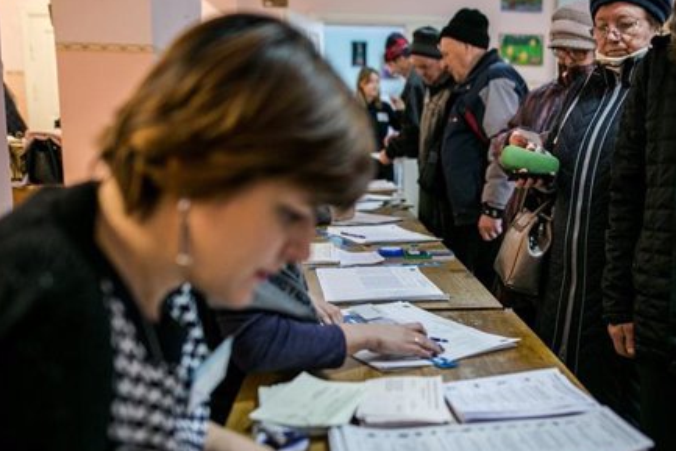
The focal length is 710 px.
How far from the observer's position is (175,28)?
4458 mm

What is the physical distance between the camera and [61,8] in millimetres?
3834

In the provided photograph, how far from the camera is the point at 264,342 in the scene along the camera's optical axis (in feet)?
4.12

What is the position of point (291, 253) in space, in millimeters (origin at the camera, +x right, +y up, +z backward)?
(-50, -31, -778)

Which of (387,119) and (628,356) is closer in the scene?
(628,356)

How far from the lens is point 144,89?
2.29ft

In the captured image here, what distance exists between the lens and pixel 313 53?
74 centimetres

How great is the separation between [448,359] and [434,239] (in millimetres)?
1378

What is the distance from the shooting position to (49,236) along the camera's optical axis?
62 cm

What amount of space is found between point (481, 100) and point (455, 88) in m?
0.28

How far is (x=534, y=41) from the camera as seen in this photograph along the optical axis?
7053mm

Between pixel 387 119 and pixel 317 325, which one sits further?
pixel 387 119

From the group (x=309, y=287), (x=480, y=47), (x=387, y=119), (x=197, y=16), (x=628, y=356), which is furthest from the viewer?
(x=387, y=119)

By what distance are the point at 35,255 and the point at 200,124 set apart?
173mm

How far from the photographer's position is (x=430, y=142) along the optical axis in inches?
145

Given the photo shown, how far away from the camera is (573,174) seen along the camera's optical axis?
210cm

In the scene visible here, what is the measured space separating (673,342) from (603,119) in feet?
2.81

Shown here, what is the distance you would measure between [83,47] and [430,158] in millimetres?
1870

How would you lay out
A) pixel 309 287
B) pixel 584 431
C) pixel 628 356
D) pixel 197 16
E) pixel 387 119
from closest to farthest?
pixel 584 431 < pixel 628 356 < pixel 309 287 < pixel 197 16 < pixel 387 119

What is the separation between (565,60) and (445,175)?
98cm

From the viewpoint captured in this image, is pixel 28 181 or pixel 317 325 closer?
pixel 317 325

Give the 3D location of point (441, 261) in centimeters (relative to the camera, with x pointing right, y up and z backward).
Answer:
(34, -12, -234)

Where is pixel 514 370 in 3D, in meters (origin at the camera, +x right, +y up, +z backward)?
(0.33, -0.27, -1.31)
